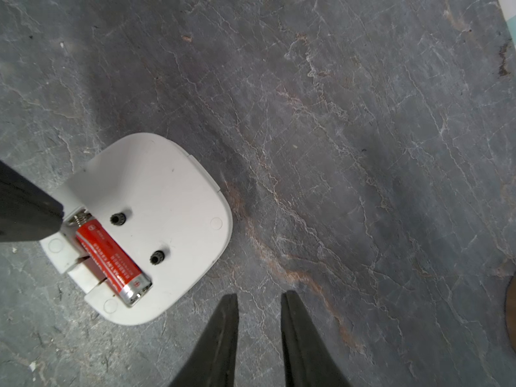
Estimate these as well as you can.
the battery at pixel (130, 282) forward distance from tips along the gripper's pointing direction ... 2.3 cm.
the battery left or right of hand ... Left.
